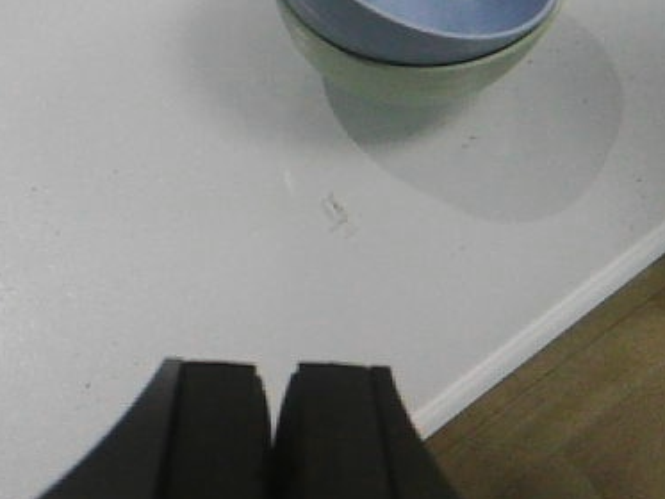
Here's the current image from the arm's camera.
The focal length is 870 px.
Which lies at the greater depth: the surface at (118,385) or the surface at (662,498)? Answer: the surface at (662,498)
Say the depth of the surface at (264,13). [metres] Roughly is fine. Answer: about 0.45 meters
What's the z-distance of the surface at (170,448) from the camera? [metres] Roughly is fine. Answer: about 0.09 meters
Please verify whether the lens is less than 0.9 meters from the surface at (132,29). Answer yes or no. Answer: yes
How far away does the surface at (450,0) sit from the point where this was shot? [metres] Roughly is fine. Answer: about 0.43 meters
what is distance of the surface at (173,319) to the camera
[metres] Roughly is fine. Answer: about 0.37 meters
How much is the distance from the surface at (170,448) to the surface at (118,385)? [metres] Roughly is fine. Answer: about 0.27 meters
